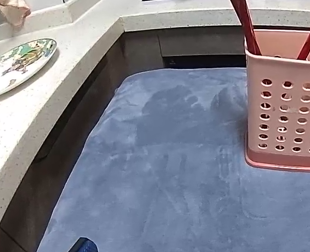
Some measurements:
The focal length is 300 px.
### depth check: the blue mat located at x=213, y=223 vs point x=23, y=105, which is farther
point x=23, y=105

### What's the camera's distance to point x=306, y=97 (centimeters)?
24.5 cm

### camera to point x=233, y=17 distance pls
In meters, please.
0.582 m

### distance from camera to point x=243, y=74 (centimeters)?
46.3 cm

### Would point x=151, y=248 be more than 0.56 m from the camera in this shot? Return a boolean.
false

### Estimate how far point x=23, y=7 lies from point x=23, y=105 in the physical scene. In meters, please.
0.390 m

